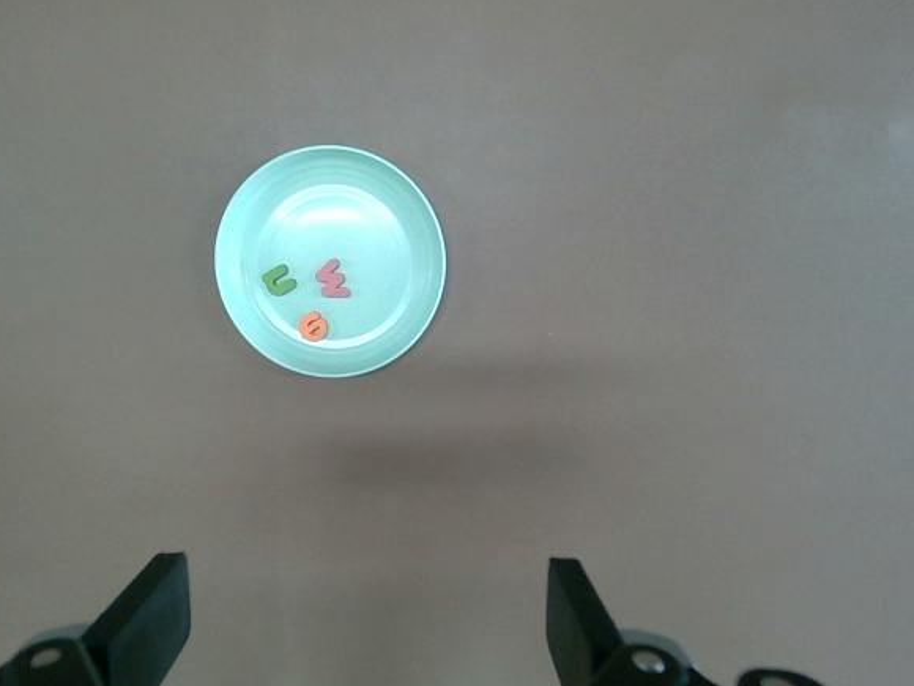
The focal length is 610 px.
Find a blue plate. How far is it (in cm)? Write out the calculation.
Location: (331, 246)
Edges: (330, 145), (330, 376)
Span in the image = 376 - 145 = 231 px
Actual span: about 19.8 cm
Depth = focal length * actual span / span in the image = 610 * 19.8 / 231 = 52.3 cm
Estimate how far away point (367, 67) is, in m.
0.523
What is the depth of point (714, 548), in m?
0.594
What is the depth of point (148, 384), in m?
0.565
